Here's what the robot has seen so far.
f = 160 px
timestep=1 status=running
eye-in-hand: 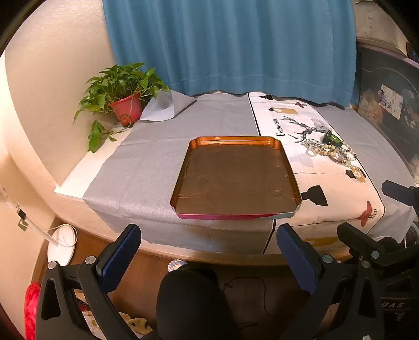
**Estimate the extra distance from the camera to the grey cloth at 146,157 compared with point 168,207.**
5.4 in

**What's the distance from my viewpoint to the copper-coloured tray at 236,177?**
13.8 in

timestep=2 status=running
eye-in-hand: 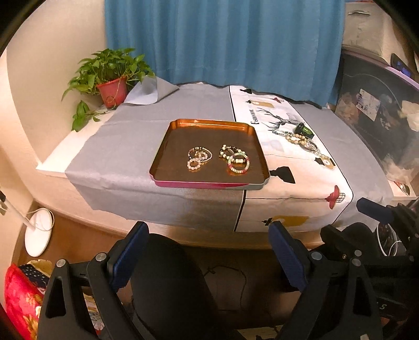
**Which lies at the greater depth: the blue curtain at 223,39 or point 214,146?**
the blue curtain at 223,39

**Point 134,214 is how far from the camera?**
16.9 in

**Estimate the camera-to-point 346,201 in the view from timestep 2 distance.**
12.4 in

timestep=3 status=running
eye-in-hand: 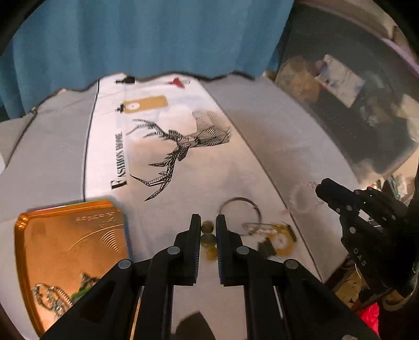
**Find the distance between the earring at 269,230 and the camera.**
9.1 in

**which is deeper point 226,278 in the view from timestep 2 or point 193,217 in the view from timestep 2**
point 226,278 in the view from timestep 2

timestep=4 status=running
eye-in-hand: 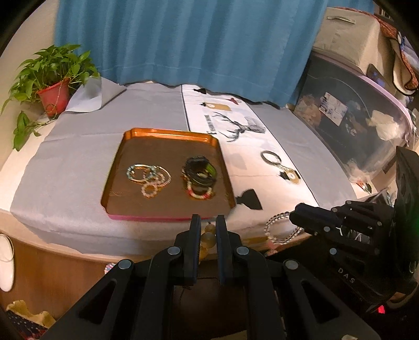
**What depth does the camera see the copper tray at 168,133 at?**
16.3 in

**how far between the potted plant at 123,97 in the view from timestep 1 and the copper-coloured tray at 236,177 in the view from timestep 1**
23.8 in

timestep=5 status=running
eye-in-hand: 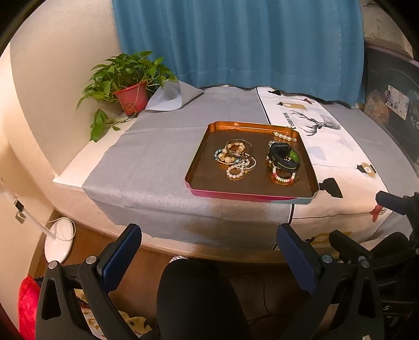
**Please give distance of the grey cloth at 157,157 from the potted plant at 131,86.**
15.3 in

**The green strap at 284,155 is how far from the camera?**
12.0 in

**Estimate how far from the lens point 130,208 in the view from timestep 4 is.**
10.3 in

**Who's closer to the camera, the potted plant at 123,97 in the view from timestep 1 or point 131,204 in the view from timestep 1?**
point 131,204 in the view from timestep 1

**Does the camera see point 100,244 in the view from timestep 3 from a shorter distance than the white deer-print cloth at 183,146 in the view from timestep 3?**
yes

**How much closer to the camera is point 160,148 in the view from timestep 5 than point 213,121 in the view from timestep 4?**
4.5 in

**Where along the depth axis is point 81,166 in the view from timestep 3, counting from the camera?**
8.9 in

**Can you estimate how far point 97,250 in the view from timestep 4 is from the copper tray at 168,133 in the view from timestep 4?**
14.0 in

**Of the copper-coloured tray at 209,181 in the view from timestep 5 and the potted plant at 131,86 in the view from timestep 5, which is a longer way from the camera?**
the potted plant

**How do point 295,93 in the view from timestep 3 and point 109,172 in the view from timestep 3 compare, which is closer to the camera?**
point 109,172 in the view from timestep 3

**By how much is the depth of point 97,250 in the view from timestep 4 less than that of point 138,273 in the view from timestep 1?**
15.2 in

